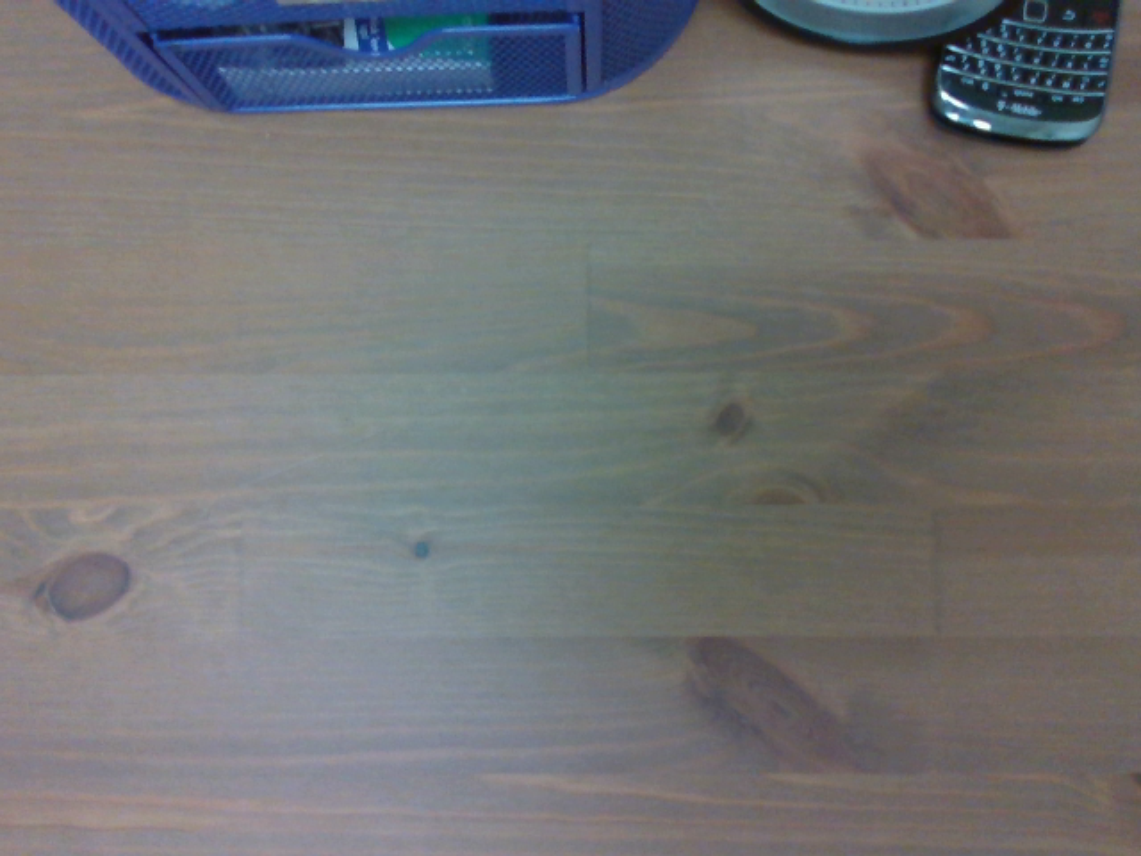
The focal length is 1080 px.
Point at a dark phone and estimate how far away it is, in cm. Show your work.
Location: (1029, 74)
Opposite edges: (938, 57), (1110, 74)
Apparent size = sqrt((1110 - 938)**2 + (74 - 57)**2) = 173 px
Physical size ~ 5.1 cm
Depth = focal length * physical size / apparent size = 1080 * 5.1 / 173 = 31.8 cm
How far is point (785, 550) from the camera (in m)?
0.328
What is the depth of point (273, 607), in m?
0.330
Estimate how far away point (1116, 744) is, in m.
0.322
